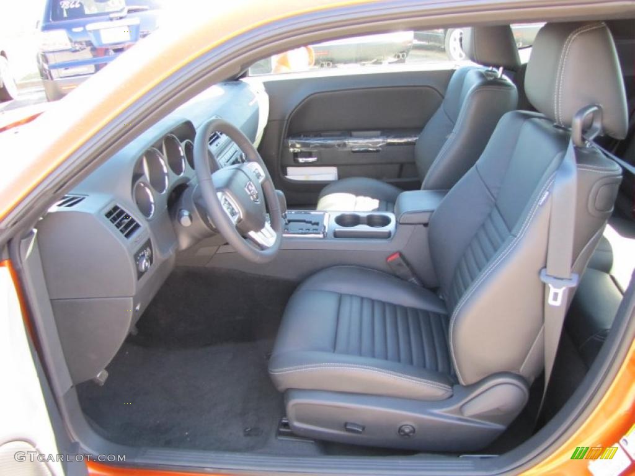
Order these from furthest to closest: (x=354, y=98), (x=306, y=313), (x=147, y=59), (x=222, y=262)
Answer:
1. (x=354, y=98)
2. (x=222, y=262)
3. (x=306, y=313)
4. (x=147, y=59)

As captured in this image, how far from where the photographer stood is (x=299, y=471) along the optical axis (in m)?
1.25

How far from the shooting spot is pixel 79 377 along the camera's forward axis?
51.6 inches

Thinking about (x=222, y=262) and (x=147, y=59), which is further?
(x=222, y=262)

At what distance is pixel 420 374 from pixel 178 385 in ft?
3.23

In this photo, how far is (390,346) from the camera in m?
1.59

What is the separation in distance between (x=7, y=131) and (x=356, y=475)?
1435mm

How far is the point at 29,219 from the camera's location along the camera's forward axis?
3.35 feet

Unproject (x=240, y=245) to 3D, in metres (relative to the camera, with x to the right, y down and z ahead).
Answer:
(-0.20, 0.02, 1.39)

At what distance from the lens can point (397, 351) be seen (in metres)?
1.58

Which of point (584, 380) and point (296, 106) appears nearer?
point (584, 380)

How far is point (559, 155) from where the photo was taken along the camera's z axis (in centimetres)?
129

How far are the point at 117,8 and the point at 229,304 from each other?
202 inches

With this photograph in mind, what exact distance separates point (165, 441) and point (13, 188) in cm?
106

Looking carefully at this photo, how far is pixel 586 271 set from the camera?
1.66 metres

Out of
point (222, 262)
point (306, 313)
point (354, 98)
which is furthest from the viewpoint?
point (354, 98)

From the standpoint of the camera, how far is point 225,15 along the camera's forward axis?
95 cm

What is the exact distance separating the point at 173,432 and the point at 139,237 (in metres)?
0.77

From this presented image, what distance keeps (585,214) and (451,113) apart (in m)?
1.62

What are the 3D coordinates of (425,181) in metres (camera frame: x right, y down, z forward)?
(0.49, -0.26, 2.43)

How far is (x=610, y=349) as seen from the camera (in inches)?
42.5

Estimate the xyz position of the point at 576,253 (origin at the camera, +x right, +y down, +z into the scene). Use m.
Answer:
(0.58, 0.04, 1.20)

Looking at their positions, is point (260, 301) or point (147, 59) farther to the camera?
point (260, 301)
